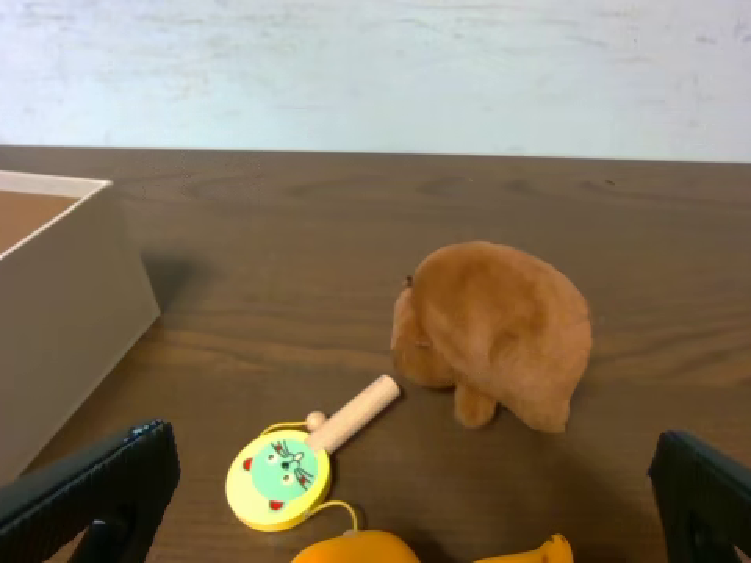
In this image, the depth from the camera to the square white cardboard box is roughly 9.9 inches.
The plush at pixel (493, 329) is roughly 4.2 inches across.
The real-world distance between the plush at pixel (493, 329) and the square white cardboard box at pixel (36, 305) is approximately 8.9 inches.
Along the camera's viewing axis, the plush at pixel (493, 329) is 9.7 inches out.
